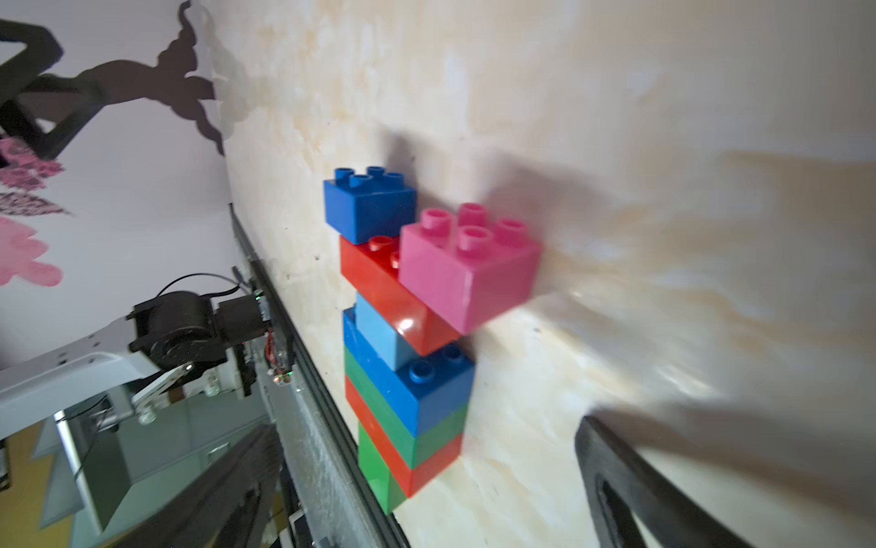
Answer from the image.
<question>In the photo, does the pink brick located at [470, 261] appear to the left of the hand?</question>
<answer>no</answer>
<question>How far left/right must the TCP travel to sit in line with the blue brick located at [369, 202] (mm)?</question>
<answer>left by 24</answer>
<question>From the fingertips, how far forward (along the gripper axis) is the blue brick located at [369, 202] (mm)? Just the number.</question>
<answer>57</answer>
<question>My hand camera: how far up or down to the blue brick located at [369, 202] from my aim (mm)?</question>
<answer>up by 54</answer>
<question>The pink brick located at [470, 261]: how far in front of the fingers, along the direction the hand points (mm)? Just the number.</question>
<answer>10</answer>
